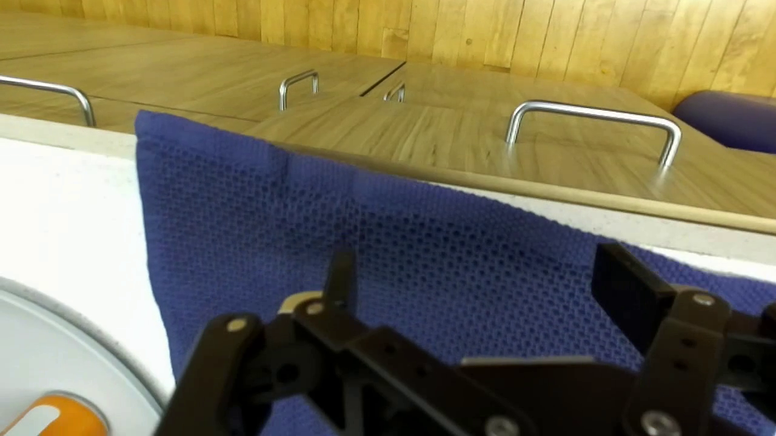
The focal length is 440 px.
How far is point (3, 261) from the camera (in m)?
0.271
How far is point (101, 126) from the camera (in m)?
0.365
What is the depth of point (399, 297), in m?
0.227
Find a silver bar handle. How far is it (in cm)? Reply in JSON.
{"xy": [535, 105], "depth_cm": 29.0}
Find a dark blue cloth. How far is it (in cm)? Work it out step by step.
Pixel: (475, 267)
Opposite edges: (147, 243), (602, 237)
Span in the image = sqrt((602 - 147)^2 + (243 - 237)^2) = 455 px
Real span ≈ 22.8 cm
Distance from the camera = focal length * real span / span in the image = 440 * 22.8 / 455 = 22.0 cm
